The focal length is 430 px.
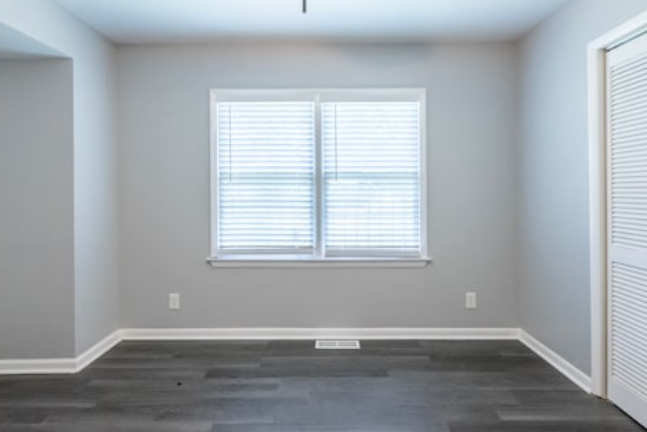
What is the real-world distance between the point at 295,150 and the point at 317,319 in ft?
4.67

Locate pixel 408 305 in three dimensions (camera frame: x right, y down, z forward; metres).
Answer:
(0.71, 0.74, 3.66)

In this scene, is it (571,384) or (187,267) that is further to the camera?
(187,267)

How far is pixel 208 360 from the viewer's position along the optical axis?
127 inches

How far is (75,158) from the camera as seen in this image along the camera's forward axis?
9.69 ft

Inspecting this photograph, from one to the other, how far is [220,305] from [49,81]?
2099 millimetres

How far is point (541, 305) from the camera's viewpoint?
3.31 m

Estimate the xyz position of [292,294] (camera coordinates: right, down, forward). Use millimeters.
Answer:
(-263, 647, 3654)

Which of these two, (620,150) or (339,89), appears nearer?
(620,150)

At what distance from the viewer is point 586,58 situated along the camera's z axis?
260 cm

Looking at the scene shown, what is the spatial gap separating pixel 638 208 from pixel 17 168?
12.6 ft

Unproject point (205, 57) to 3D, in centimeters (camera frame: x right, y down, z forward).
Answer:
(-99, -132, 351)

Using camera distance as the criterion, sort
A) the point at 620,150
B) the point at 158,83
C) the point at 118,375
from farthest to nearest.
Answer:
the point at 158,83, the point at 118,375, the point at 620,150

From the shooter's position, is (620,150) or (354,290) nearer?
(620,150)

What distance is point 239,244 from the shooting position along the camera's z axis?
364 cm

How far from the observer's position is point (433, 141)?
358 centimetres

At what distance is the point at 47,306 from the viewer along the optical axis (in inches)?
118

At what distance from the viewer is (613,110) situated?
8.11 feet

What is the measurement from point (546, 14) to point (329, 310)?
2763 millimetres

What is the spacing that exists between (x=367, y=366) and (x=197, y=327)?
1470 millimetres

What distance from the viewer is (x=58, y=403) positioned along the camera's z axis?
2616 millimetres

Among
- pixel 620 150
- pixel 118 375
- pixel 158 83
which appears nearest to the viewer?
pixel 620 150

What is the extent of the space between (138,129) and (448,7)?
258 cm
